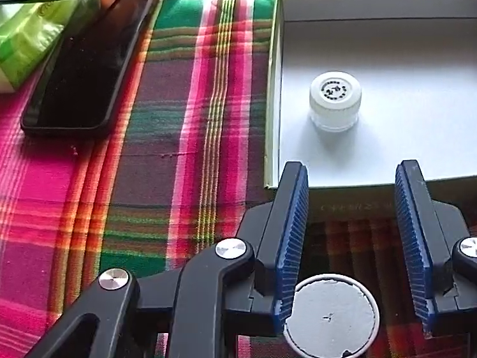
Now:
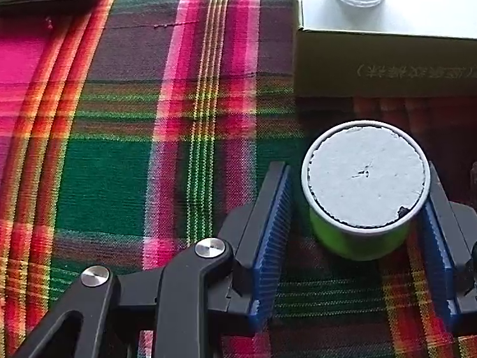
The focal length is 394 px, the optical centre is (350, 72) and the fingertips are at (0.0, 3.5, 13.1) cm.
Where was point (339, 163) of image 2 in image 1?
[308, 309]
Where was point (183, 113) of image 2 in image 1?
[189, 236]
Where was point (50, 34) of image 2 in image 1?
[76, 159]
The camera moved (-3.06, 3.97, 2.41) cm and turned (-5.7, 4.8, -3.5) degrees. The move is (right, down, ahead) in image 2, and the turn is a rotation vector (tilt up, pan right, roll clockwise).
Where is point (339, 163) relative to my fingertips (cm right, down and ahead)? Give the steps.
Same point in image 1: (308, 309)
Lens distortion: too large to triangulate
Depth ≈ 10.3 cm
Right of the camera = (x − centre x) × depth ÷ focal length = (339 − 350) × 10.3 ÷ 394 = -0.3 cm
Down from the camera = (y − centre y) × depth ÷ focal length = (163 − 72) × 10.3 ÷ 394 = 2.4 cm
From the fingertips = (right, down, depth) − fingertips = (-0.3, 2.4, 10.3) − (0.0, 3.5, 13.1) = (-0.3, -1.1, -2.8) cm
Between the fingers? maybe
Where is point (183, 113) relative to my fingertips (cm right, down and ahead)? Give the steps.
Same point in image 1: (189, 236)
Lens distortion: too large to triangulate
Depth ≈ 13.7 cm
Right of the camera ≈ -6.2 cm
Down from the camera ≈ 1.6 cm
From the fingertips = (right, down, depth) − fingertips = (-6.2, 1.6, 13.7) − (0.0, 3.5, 13.1) = (-6.2, -1.9, 0.6) cm
Between the fingers? no
